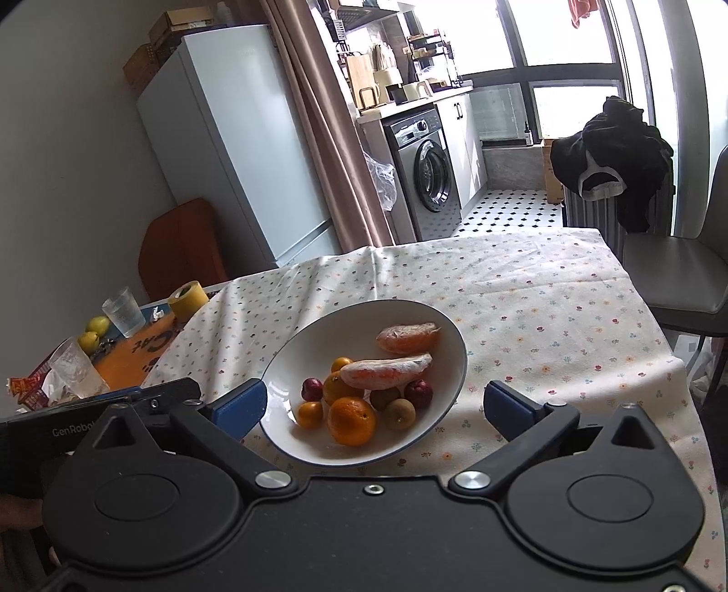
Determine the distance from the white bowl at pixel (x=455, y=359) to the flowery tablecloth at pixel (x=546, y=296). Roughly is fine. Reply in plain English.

I get 0.16 meters.

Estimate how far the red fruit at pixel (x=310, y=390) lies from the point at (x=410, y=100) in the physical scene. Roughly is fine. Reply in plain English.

They're about 1.89 meters apart.

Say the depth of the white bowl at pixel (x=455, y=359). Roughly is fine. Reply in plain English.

It's 0.29 meters away.

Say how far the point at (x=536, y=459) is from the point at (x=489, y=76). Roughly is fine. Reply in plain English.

Best guess: 2.88 meters.

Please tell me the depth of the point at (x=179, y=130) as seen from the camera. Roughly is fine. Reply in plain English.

Roughly 0.96 meters.

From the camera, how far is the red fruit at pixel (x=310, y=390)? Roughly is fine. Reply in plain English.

Looks like 0.32 meters.

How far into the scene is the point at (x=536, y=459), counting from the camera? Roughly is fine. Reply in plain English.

0.06 meters.

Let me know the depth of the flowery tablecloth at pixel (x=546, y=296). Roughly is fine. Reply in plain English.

0.36 meters or so.

